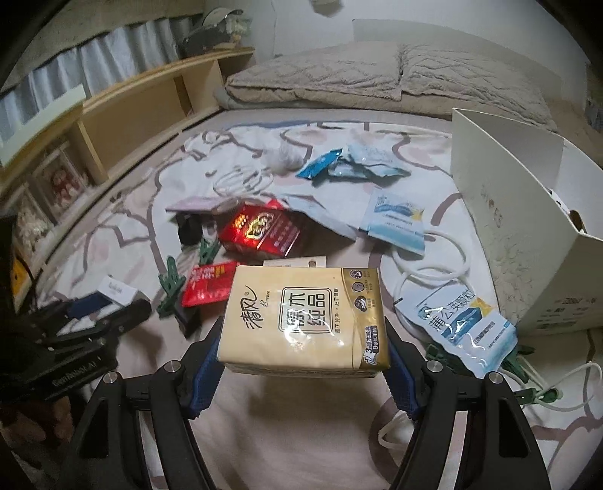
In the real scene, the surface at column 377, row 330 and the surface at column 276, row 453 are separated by 11.0cm, point to point.
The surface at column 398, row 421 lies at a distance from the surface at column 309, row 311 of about 10.3cm.
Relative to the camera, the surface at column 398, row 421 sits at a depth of 11.5cm.
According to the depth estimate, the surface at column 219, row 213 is 26.2cm from the camera.
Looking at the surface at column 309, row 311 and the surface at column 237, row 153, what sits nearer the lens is the surface at column 309, row 311.
